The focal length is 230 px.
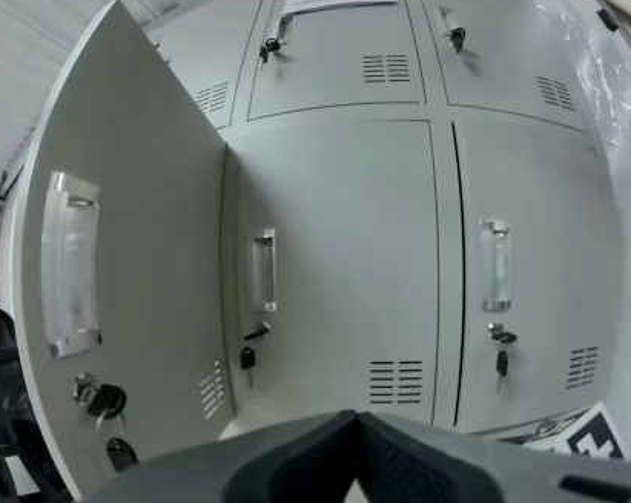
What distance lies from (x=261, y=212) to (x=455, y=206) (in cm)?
24.7

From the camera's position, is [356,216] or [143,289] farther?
[356,216]

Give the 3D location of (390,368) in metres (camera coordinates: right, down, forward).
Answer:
(0.090, 0.143, 0.248)

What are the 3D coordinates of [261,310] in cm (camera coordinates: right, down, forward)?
(-7.2, 7.5, 29.7)

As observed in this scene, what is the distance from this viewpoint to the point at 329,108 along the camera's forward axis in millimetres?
316

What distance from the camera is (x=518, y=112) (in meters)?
0.247

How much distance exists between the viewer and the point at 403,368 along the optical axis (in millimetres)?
244

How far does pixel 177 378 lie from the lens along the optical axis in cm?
20.3

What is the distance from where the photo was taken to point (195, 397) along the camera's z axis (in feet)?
0.727

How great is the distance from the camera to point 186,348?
0.230 metres

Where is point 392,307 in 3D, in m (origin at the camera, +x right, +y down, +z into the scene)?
(0.090, 0.065, 0.258)

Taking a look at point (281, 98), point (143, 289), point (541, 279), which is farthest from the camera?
point (281, 98)

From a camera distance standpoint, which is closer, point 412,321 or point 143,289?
point 143,289

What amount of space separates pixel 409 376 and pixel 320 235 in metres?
0.210

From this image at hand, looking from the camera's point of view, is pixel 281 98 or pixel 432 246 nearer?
pixel 432 246

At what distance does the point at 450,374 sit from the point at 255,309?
0.267m

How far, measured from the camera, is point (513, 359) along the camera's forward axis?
0.198 meters

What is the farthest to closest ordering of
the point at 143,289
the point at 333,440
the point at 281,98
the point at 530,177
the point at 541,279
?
1. the point at 281,98
2. the point at 530,177
3. the point at 541,279
4. the point at 143,289
5. the point at 333,440

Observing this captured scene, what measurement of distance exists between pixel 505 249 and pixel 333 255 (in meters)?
0.213

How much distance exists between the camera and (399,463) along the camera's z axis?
5.4 centimetres

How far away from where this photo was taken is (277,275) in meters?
0.299

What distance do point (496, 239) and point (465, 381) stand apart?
0.180 metres

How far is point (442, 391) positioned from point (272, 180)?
1.177ft
